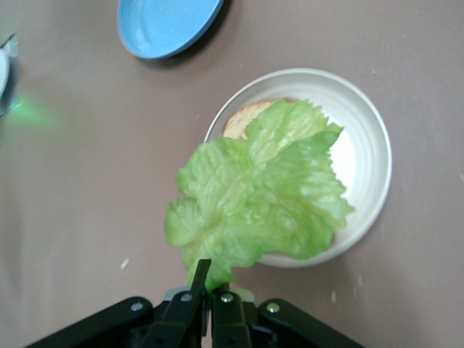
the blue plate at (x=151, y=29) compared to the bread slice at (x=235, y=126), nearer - The bread slice
